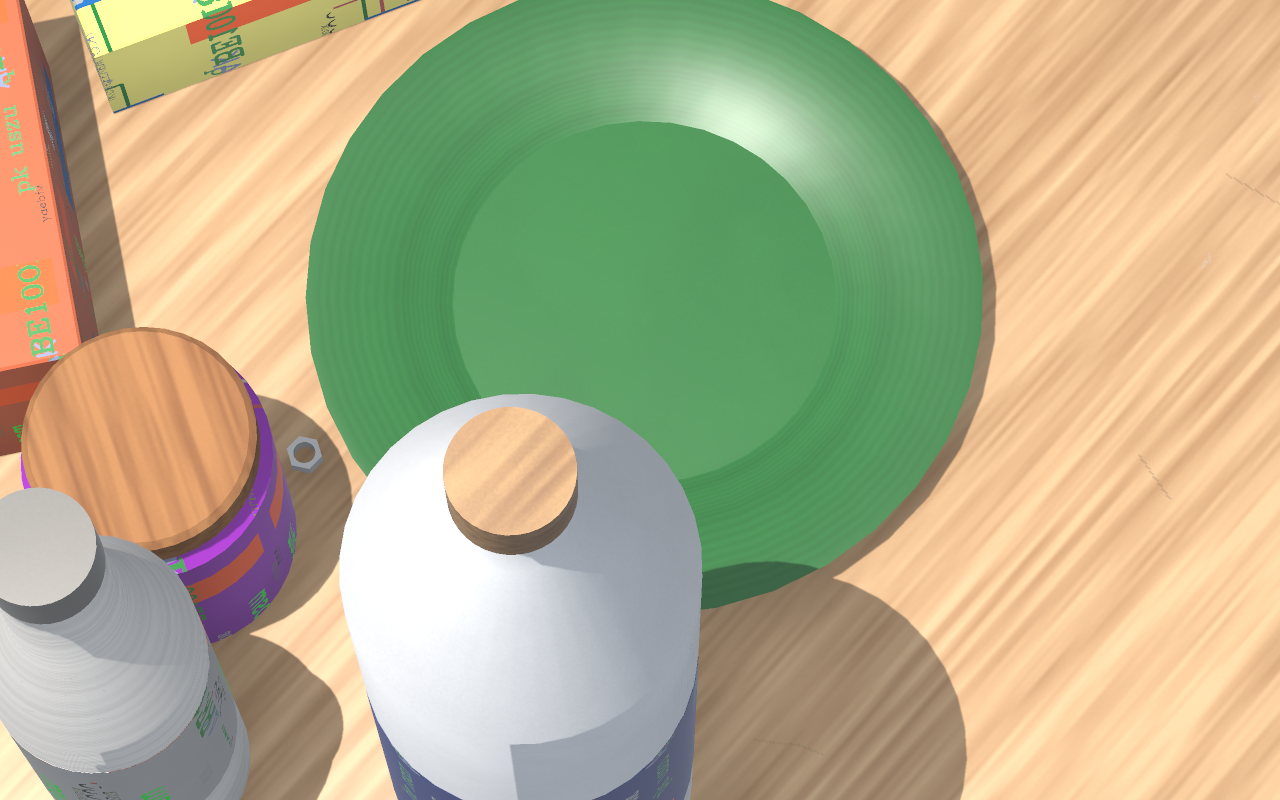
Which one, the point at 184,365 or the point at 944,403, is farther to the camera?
the point at 944,403

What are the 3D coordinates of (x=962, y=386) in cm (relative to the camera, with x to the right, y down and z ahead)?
(9.8, -0.4, 118.5)

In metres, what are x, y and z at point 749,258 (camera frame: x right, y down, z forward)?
(0.034, -0.044, 1.210)

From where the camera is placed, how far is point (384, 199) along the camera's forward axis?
1.208m

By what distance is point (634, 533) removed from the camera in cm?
91.3

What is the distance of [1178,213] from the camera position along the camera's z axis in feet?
3.998

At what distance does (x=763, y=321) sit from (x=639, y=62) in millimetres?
93

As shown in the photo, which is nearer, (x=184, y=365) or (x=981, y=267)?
(x=184, y=365)

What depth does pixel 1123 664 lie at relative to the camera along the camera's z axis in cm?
117.3

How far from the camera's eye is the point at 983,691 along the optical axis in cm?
117.1

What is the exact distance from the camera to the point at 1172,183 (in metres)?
1.222

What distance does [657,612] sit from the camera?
0.924m

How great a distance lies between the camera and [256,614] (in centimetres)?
117.0

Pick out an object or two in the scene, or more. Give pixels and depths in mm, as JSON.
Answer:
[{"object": "bottle", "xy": [108, 664], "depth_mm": 997}, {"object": "plate", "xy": [662, 261], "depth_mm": 1210}]

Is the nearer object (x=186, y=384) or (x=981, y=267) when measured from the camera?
(x=186, y=384)

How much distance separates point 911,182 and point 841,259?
32 millimetres

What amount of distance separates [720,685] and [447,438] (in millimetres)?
270

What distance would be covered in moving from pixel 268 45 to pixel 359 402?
124mm
